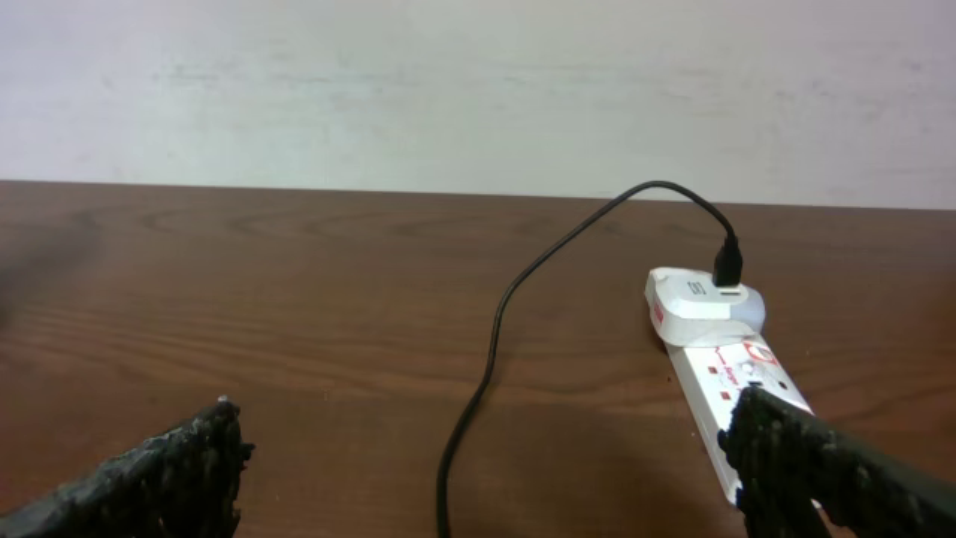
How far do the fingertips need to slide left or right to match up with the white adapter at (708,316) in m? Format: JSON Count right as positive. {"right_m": 0.152}
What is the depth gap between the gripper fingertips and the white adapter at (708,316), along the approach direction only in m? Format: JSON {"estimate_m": 0.203}
